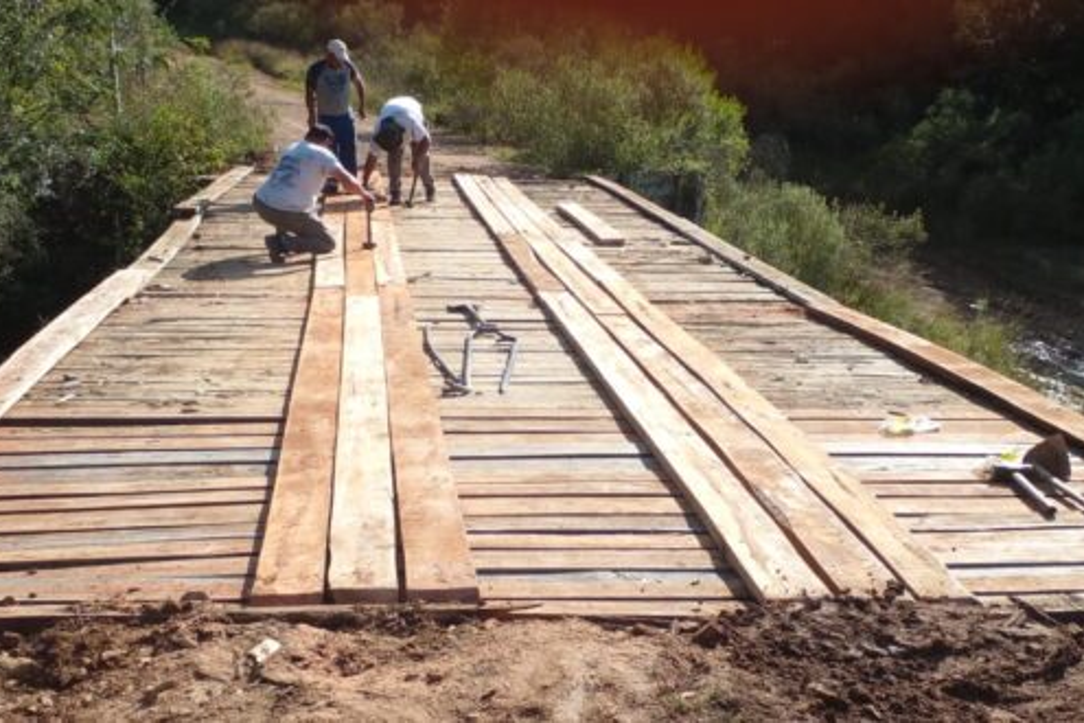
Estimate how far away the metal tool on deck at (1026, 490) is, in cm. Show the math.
Opposite edges: (995, 460), (1060, 510)
True size ≈ 28.3 cm
Size in pixels = √((1060 − 995)² + (510 − 460)²) = 82 px
Focal length ≈ 1260 px
Depth = focal length × true size ÷ size in pixels = 1260 × 28.3 ÷ 82 = 434.9 cm
